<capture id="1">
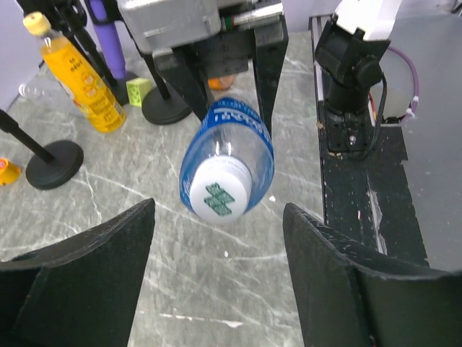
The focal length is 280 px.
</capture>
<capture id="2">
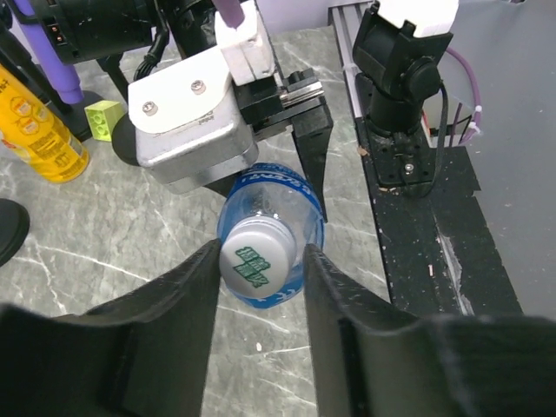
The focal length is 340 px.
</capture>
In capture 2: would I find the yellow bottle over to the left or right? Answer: left
